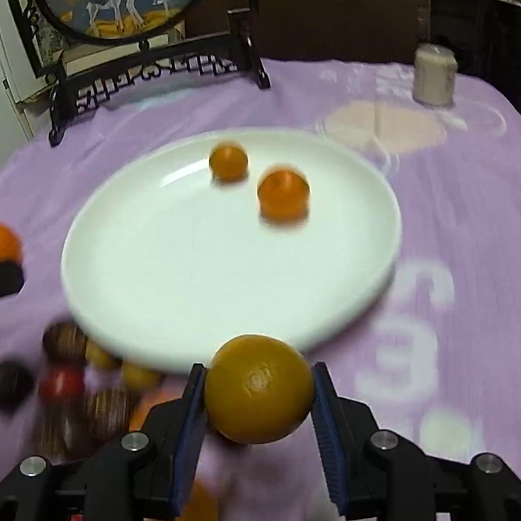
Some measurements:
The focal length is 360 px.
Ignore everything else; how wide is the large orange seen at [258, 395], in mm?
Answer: It measures about 33 millimeters.
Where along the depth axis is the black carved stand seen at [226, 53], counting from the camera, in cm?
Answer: Estimated at 53.8 centimeters.
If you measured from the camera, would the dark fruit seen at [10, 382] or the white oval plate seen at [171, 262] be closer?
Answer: The nearer one is the dark fruit.
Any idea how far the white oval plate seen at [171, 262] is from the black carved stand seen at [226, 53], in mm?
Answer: It comes to 479 millimeters.
